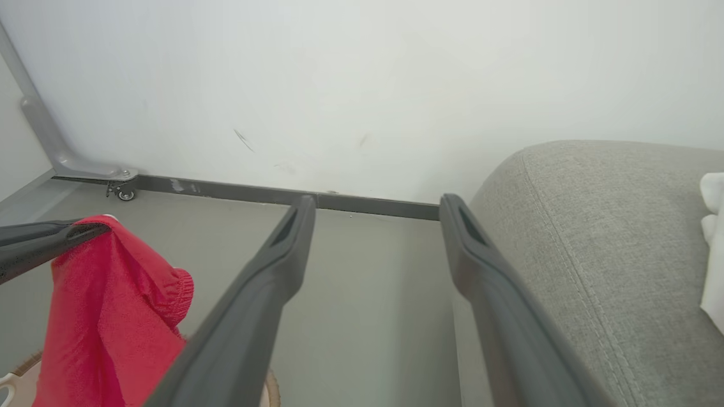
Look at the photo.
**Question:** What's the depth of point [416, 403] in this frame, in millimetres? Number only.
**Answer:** 467

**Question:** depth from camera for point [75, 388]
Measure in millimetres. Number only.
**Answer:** 228

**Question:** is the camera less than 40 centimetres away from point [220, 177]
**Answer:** no

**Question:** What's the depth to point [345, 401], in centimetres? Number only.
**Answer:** 46.7

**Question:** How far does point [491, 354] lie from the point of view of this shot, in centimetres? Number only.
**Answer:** 7.0

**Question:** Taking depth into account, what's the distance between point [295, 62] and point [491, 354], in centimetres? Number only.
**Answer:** 60.1

